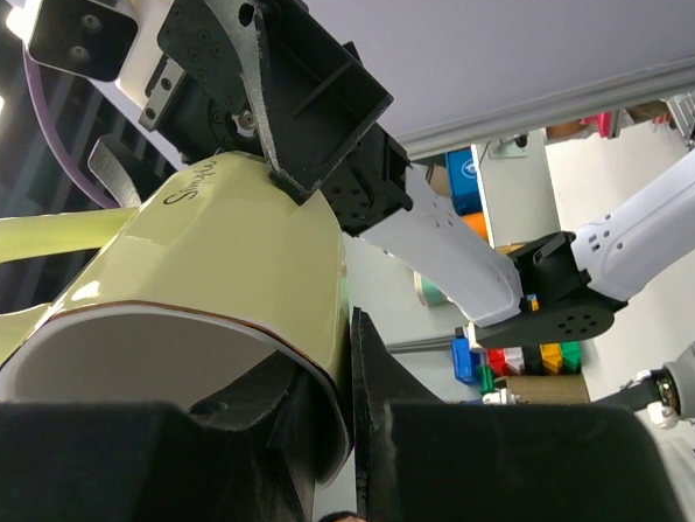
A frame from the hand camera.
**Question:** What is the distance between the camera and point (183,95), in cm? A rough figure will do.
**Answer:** about 24 cm

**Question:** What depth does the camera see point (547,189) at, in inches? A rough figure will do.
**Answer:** about 37 in

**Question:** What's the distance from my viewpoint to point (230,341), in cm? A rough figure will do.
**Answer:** about 14 cm

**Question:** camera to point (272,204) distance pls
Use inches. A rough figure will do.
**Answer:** about 5 in

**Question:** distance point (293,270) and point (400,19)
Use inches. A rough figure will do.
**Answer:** about 21 in

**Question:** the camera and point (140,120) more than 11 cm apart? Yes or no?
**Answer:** yes

